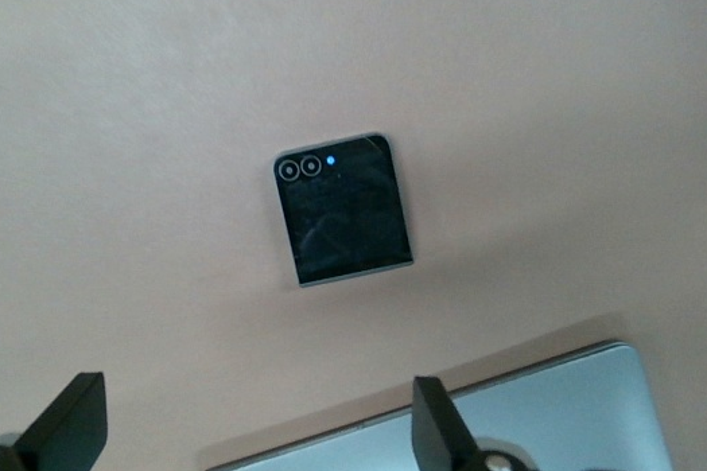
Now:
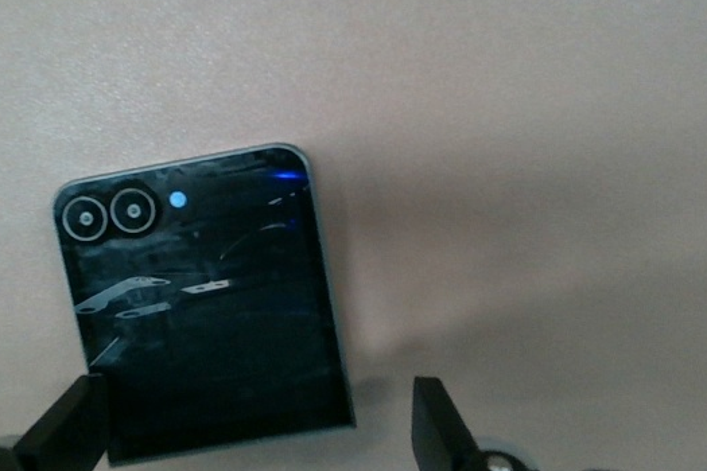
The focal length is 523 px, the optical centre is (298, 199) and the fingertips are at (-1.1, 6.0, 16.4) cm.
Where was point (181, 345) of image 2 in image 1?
[333, 228]
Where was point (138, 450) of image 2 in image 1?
[313, 277]
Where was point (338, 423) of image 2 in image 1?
[405, 260]
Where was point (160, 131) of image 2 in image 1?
[313, 126]
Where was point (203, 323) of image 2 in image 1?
[343, 217]
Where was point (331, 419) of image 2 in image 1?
[402, 259]
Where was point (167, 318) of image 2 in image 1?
[327, 216]
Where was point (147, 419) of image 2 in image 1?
[320, 265]
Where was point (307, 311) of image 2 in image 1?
[391, 208]
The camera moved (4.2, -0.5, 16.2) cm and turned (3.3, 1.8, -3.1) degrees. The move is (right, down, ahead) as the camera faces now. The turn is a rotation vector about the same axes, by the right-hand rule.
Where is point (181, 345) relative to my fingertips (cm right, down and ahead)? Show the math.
Same point in image 1: (333, 228)
Lens distortion: small
Without the rotation = (333, 228) rotated by (-3.3, -1.8, 3.1) degrees = (314, 260)
Shift in x = 314 - 181 = 133 px
Pixels from centre = 314 - 298 = 16 px
Depth = (focal length * move right - pixels from centre * move ahead) / shift = (523 * 4.2 - 16 * 16.2) / 133 = (2196.6 - 259.2) / 133 = 1937.4 / 133 = 14.6 cm
Right of the camera = (x - centre x) * depth / focal length = (181 - 298) * 14.6 / 523 = -3.3 cm
Down from the camera = (y - centre y) * depth / focal length = (345 - 199) * 14.6 / 523 = 4.1 cm
From the fingertips = (right, down, depth) - fingertips = (-3.3, 4.1, 14.6) - (-1.1, 6.0, 16.4) = (-2.2, -1.9, -1.8) cm
Would closing now pinch that exact spot? no
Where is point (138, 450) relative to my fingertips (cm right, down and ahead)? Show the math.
Same point in image 1: (313, 277)
Lens distortion: small
Without the rotation = (313, 277) rotated by (-3.3, -1.8, 3.1) degrees = (292, 308)
Shift in x = 292 - 138 = 154 px
Pixels from centre = 292 - 298 = -6 px
Depth = (focal length * move right - pixels from centre * move ahead) / shift = (523 * 4.2 - (-6) * 16.2) / 154 = (2196.6 - (-97.2)) / 154 = 2293.8 / 154 = 14.9 cm
Right of the camera = (x - centre x) * depth / focal length = (138 - 298) * 14.9 / 523 = -4.6 cm
Down from the camera = (y - centre y) * depth / focal length = (450 - 199) * 14.9 / 523 = 7.2 cm
From the fingertips = (right, down, depth) - fingertips = (-4.6, 7.2, 14.9) - (-1.1, 6.0, 16.4) = (-3.5, 1.2, -1.5) cm
Would closing now pinch that exact spot? maybe
